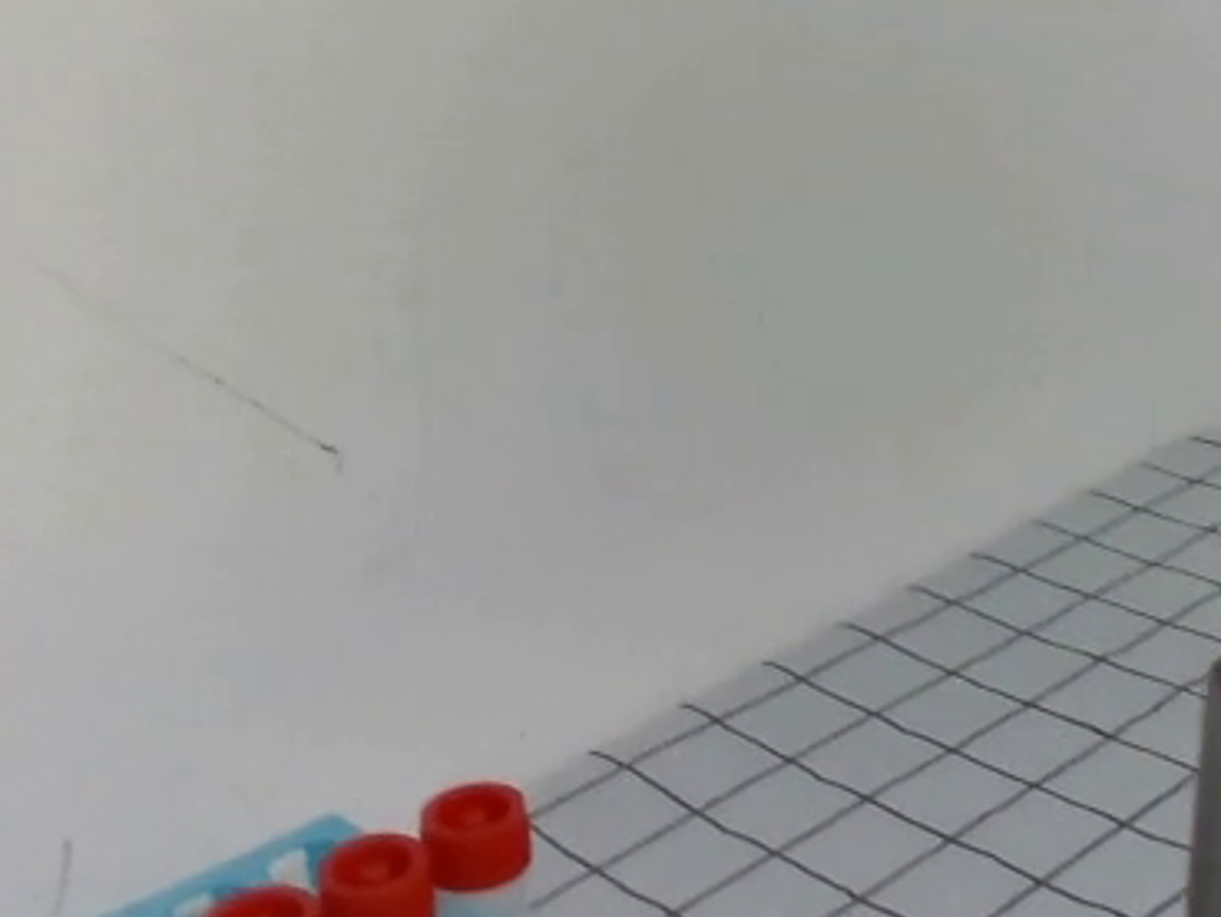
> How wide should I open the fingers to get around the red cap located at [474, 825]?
2.6 cm
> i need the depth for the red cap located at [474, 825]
51.6 cm
